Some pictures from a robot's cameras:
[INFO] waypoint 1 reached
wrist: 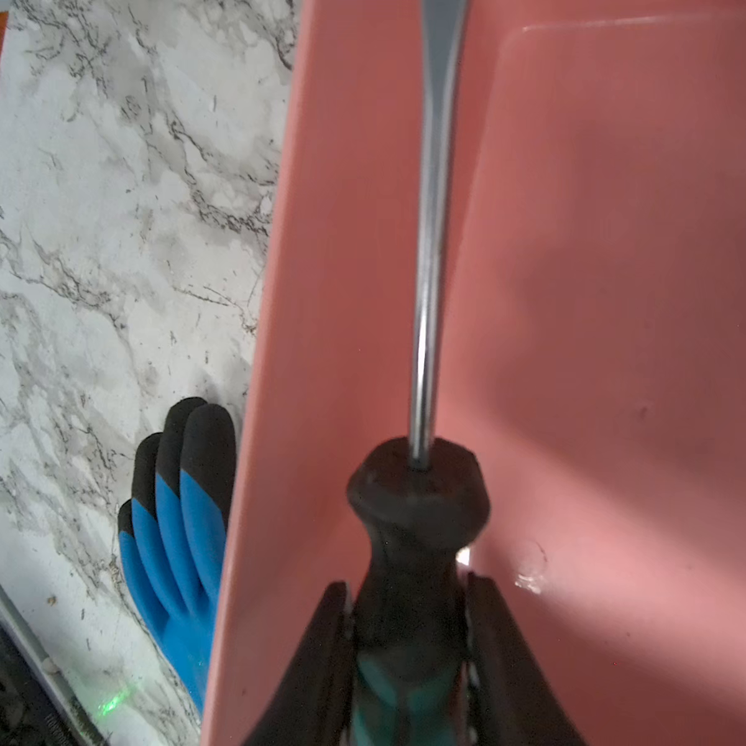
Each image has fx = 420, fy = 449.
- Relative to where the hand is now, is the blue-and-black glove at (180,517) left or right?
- Pretty sure it's left.
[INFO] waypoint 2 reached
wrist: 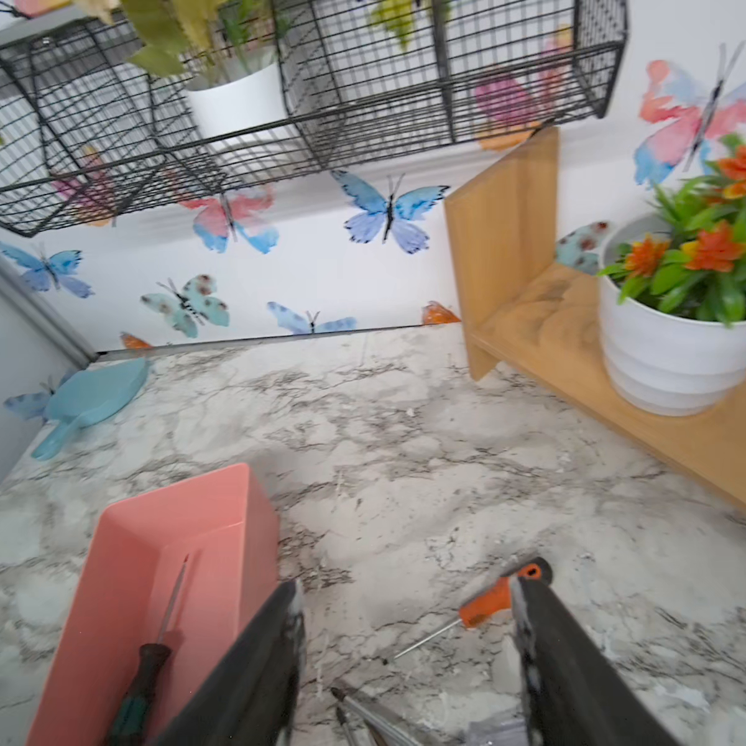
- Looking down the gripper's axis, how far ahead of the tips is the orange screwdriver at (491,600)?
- Approx. 164 mm.
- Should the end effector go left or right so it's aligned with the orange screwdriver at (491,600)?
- Easy: right.
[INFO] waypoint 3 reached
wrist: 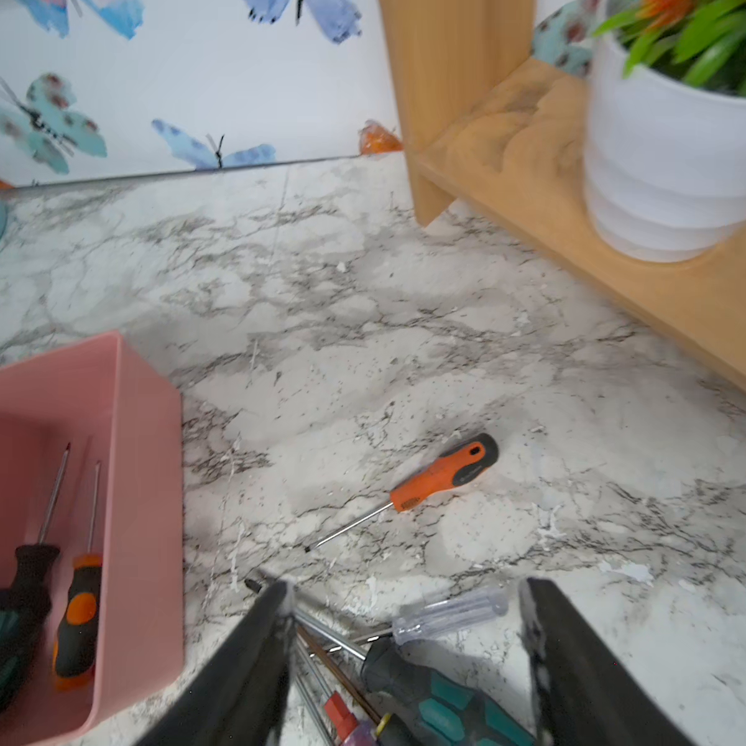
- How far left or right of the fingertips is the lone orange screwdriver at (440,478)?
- Approximately 27 mm right.
